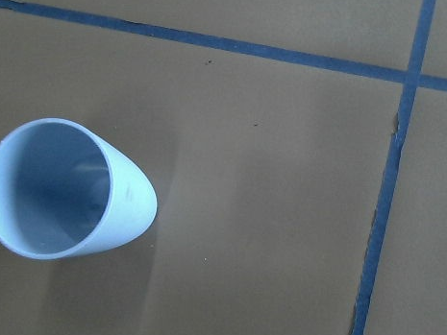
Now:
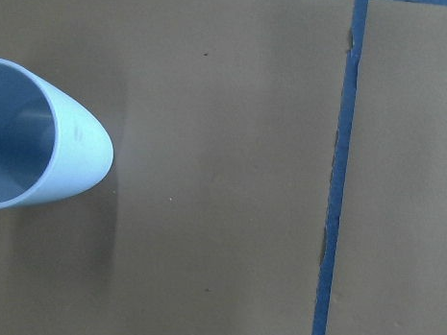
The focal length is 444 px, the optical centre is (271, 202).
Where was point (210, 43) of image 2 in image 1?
[260, 115]
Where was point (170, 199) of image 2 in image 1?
[205, 259]
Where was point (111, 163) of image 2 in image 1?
[152, 219]
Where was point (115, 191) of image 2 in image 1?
[153, 246]
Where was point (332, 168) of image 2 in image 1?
[367, 246]
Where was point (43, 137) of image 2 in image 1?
[94, 188]
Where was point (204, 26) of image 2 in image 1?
[256, 99]
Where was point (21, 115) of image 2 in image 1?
[77, 167]
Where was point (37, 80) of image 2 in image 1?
[99, 141]
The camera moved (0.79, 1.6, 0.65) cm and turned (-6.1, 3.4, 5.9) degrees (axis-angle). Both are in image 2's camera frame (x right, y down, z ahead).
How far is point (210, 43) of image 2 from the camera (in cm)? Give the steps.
In image 1: (260, 115)
Lens distortion: small
Corrected for the turn = (260, 115) rotated by (6.1, -3.4, -5.9) degrees = (221, 67)
Parallax in y = 67 - 43 = 24 px
Pixels from centre = 67 - 202 = -135 px
Depth = (focal length * move down - pixels from centre * move ahead) / parallax = (444 * 1.6 - (-135) * 0.65) / 24 = (710.4 - (-87.75)) / 24 = 798.15 / 24 = 33.3 cm
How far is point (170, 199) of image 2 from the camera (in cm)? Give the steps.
In image 1: (205, 259)
Lens distortion: small
Corrected for the turn = (205, 259) rotated by (6.1, -3.4, -5.9) degrees = (182, 220)
Parallax in y = 220 - 199 = 21 px
Pixels from centre = 220 - 202 = 18 px
Depth = (focal length * move down - pixels from centre * move ahead) / parallax = (444 * 1.6 - 18 * 0.65) / 21 = (710.4 - 11.7) / 21 = 698.7 / 21 = 33.3 cm
